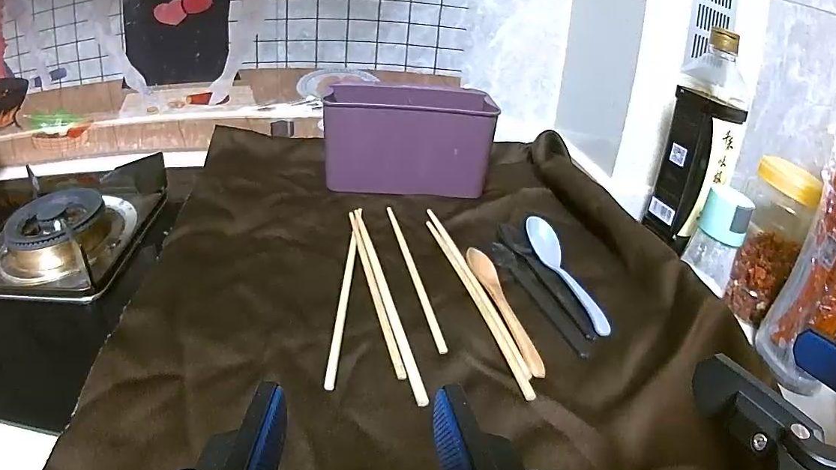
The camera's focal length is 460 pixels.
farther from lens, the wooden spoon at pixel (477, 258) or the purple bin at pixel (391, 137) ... purple bin
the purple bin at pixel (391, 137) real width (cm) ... 17.9
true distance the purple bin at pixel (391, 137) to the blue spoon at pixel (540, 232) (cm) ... 18.1
